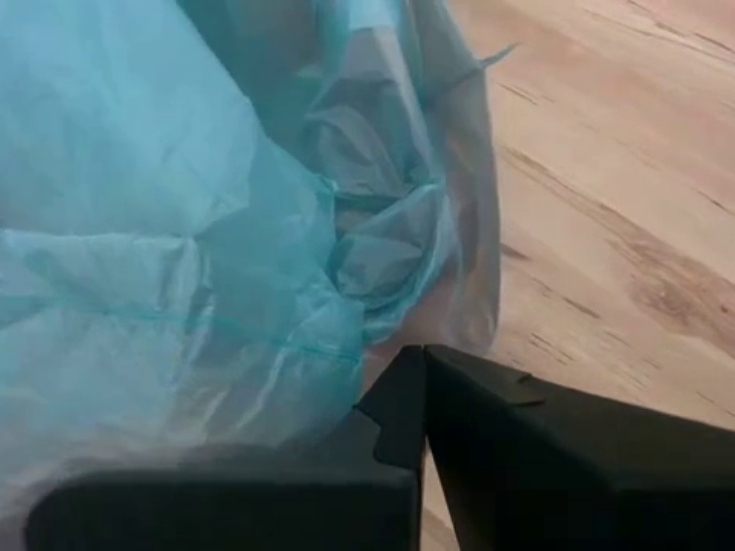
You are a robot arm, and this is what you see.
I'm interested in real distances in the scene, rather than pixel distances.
Checking: how far is the point at (729, 264) from the point at (645, 120)? Close to 106 mm.
Along the viewing direction, how far away is the point at (645, 120)? The camera is 322 mm from the point at (645, 120).
what depth is the point at (729, 264) at It's roughly 297 mm from the lens.
Measure how far the point at (685, 182) and the point at (672, 299) are from each other. Somewhere around 76 mm.
What is the depth value of the point at (685, 182)? That's 310 mm.
From this vantage point, how far off is the point at (616, 94)? About 328 mm from the camera.
